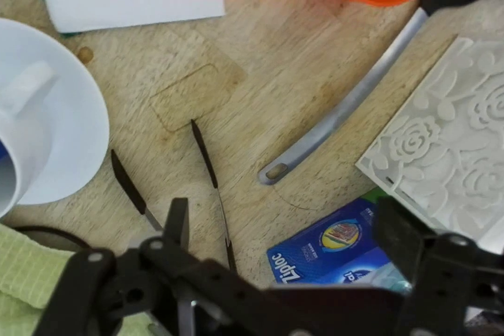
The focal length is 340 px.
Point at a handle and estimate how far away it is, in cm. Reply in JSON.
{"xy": [24, 92], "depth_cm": 22.9}
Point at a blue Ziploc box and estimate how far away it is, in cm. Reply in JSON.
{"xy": [311, 259], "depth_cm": 35.7}
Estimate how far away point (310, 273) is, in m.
0.35
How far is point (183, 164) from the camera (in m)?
0.35
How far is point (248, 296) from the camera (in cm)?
8.4
